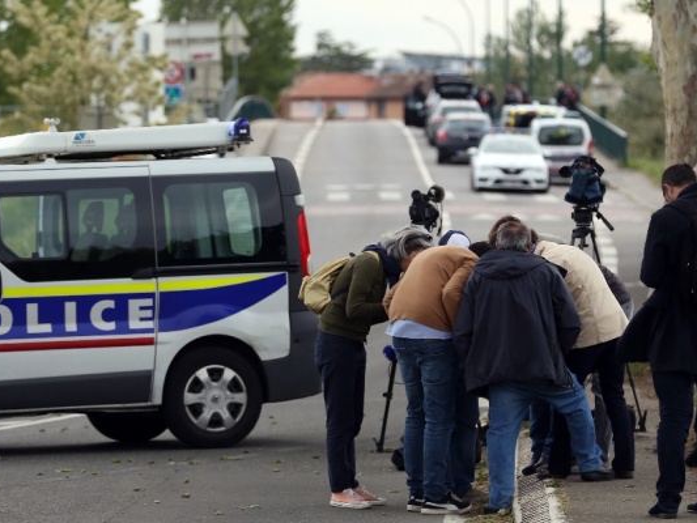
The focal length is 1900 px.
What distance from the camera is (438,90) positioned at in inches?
2780

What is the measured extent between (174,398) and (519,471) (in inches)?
129

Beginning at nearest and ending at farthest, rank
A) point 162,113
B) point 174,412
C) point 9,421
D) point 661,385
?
point 661,385 < point 174,412 < point 9,421 < point 162,113

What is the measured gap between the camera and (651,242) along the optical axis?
386 inches

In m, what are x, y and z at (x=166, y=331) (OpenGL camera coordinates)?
(-1.35, -0.52, -14.10)

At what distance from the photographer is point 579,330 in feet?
34.2

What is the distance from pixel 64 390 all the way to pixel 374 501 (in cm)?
364

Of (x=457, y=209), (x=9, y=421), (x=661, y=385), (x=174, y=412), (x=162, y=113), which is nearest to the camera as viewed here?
(x=661, y=385)

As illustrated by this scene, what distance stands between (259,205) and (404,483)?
9.65 ft

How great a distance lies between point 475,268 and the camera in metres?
10.2

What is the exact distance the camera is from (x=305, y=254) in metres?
14.4

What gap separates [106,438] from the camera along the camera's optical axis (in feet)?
52.3

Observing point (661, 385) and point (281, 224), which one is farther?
point (281, 224)

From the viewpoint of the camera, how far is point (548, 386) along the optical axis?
10499 millimetres

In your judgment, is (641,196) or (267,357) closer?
(267,357)

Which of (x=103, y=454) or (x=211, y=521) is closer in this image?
(x=211, y=521)

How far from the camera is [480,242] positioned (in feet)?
35.6

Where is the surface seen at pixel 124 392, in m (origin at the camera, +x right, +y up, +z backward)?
(-1.66, -0.97, -14.06)

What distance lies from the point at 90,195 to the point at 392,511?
423cm

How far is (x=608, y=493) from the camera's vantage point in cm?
1070

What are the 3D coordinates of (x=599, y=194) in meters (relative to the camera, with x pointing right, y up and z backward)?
(1.69, 0.45, -12.74)

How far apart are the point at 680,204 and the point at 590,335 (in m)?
1.44

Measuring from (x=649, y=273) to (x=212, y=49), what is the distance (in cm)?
3507
